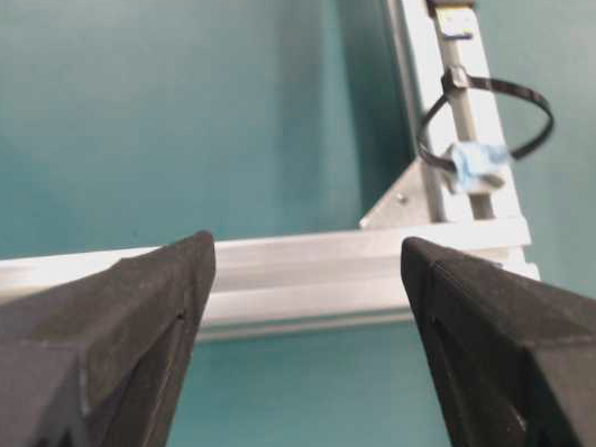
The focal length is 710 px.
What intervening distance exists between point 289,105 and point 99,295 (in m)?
0.211

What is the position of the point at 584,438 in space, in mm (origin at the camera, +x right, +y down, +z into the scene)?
(35, 27, 88)

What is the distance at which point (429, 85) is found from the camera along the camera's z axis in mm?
288

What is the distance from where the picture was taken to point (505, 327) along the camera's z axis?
10.6 centimetres

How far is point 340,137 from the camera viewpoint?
1.002 feet

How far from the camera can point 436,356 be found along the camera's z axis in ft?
0.467

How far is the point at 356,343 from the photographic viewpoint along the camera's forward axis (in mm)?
274

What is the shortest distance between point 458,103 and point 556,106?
67 mm

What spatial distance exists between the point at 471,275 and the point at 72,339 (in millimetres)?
72

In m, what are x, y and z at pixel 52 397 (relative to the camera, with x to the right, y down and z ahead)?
(-0.030, 0.021, 0.087)

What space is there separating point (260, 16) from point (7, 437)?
0.269 metres

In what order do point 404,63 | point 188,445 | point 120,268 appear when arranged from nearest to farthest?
point 120,268 → point 188,445 → point 404,63

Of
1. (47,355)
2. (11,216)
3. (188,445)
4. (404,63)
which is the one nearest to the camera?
(47,355)

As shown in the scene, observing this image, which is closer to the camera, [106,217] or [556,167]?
[106,217]

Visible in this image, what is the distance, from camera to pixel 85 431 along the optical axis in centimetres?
8.8

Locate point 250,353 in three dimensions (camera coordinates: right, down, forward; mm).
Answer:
(-18, 49, 269)

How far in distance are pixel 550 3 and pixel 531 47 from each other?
0.029 metres

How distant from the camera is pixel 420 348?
27.5cm

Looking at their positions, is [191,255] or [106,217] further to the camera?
[106,217]

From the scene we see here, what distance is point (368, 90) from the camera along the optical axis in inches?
12.43

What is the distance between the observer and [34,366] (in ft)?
0.290

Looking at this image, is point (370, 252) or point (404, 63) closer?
point (370, 252)
